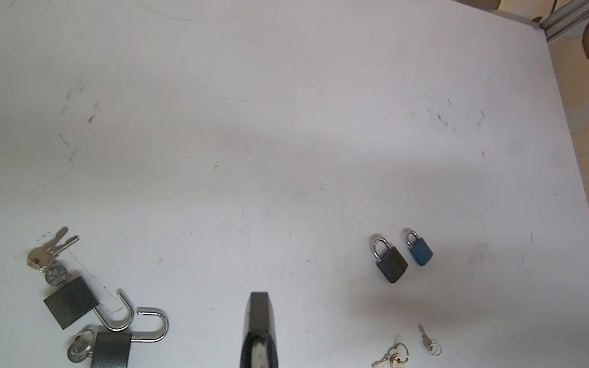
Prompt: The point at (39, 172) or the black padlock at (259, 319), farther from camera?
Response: the point at (39, 172)

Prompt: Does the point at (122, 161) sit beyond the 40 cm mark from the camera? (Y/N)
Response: N

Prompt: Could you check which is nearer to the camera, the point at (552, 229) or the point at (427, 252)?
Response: the point at (427, 252)

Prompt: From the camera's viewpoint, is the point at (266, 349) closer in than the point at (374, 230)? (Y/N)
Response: Y

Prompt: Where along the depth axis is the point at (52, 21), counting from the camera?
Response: 30.7 cm

